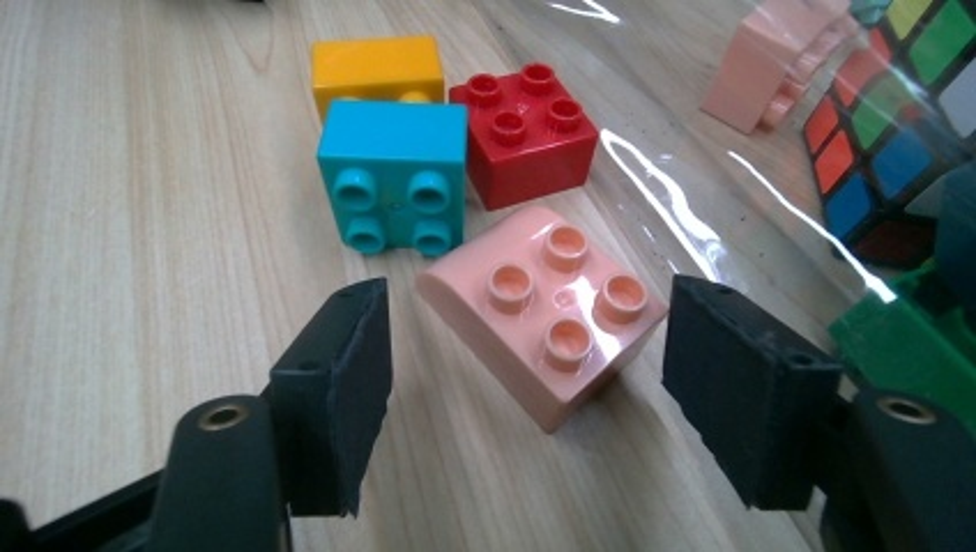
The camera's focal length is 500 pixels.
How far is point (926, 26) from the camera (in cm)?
11.4
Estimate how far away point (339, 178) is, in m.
0.107
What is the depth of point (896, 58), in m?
0.122
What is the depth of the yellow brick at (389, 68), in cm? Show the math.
Physical size ≈ 3.1 cm
Opposite edges: (311, 81), (440, 61)
Size in the image = √((440 − 311)² + (81 − 61)²) = 131 px
Depth = focal length × physical size / size in the image = 500 × 3.1 / 131 = 11.8 cm
